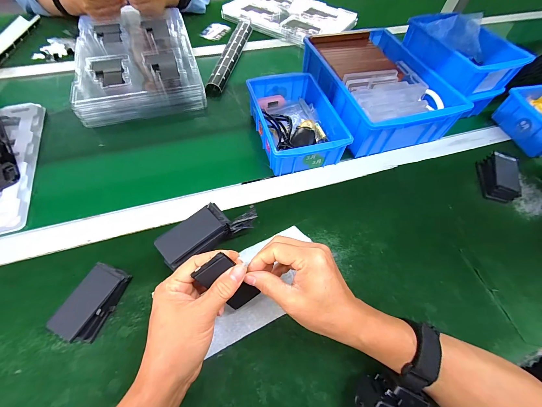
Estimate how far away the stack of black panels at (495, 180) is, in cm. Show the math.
Opposite edges: (499, 152), (499, 201)
Actual size ≈ 8.7 cm
Size in pixels = 201 - 152 = 49 px
Focal length ≈ 240 px
Distance from the camera = focal length × actual size / size in pixels = 240 × 8.7 / 49 = 42.6 cm
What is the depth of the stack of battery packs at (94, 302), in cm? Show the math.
Opposite edges: (113, 266), (63, 340)
Actual size ≈ 10.3 cm
Size in pixels = √((113 - 63)² + (340 - 266)²) = 89 px
Distance from the camera = focal length × actual size / size in pixels = 240 × 10.3 / 89 = 27.8 cm
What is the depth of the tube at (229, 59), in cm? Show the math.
Opposite edges: (247, 21), (210, 96)
Actual size ≈ 21.0 cm
Size in pixels = √((247 - 210)² + (96 - 21)²) = 84 px
Distance from the camera = focal length × actual size / size in pixels = 240 × 21.0 / 84 = 60.0 cm
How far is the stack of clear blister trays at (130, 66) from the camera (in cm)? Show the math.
Opposite edges: (70, 95), (206, 95)
Actual size ≈ 30.0 cm
Size in pixels = 206 - 70 = 136 px
Distance from the camera = focal length × actual size / size in pixels = 240 × 30.0 / 136 = 52.9 cm
